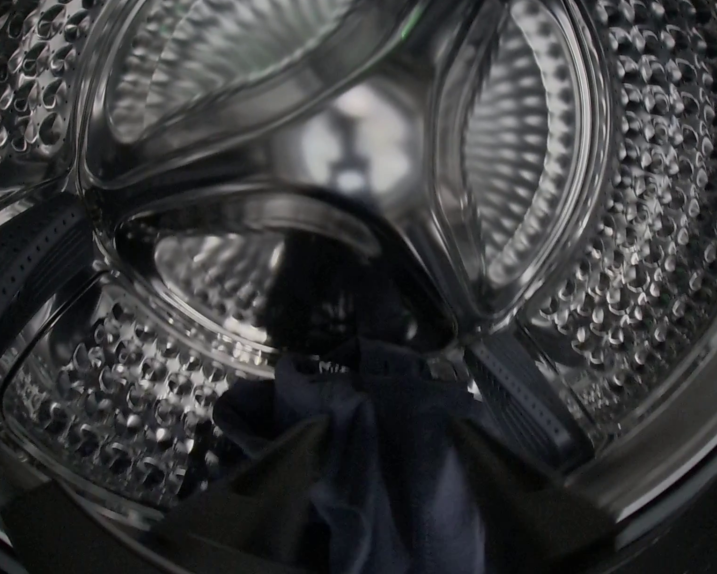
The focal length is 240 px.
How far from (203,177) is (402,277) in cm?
18.7

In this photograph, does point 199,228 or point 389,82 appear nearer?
point 389,82

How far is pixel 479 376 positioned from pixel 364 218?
19.0 cm

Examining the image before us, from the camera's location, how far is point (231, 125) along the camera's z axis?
0.14m

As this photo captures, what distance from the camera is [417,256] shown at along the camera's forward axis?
8.19 inches

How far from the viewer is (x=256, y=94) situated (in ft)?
0.41

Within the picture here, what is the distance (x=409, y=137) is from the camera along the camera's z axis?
146mm

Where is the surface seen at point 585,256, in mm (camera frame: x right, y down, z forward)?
(231, -33, 185)

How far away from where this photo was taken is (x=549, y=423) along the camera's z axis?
0.14 meters

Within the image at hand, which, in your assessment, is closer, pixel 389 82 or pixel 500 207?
pixel 389 82

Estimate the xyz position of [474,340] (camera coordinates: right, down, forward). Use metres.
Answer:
(0.129, 0.060, 0.250)

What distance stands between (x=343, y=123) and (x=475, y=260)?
0.573ft

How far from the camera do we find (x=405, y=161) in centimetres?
15.7

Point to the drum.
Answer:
(675,164)

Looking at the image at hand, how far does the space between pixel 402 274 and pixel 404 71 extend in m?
0.16

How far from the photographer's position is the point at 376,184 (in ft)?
0.55

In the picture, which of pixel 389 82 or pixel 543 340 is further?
pixel 543 340

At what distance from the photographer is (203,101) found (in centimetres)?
12.7
